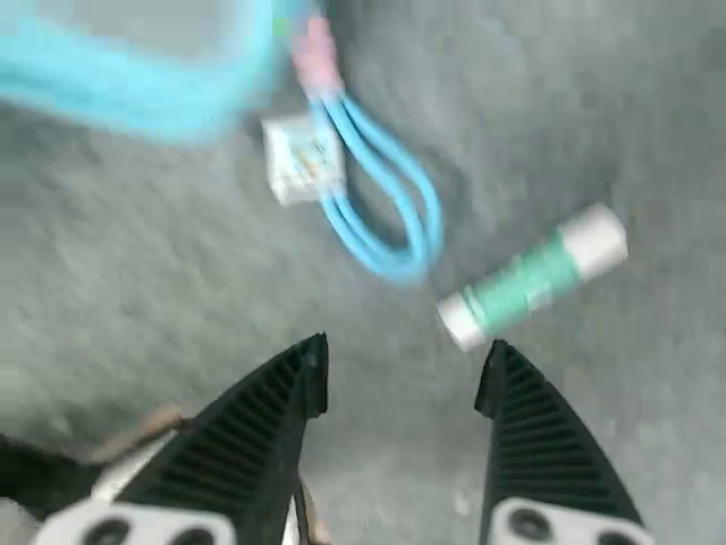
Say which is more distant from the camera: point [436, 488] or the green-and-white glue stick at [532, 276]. Point [436, 488] is the farther one.
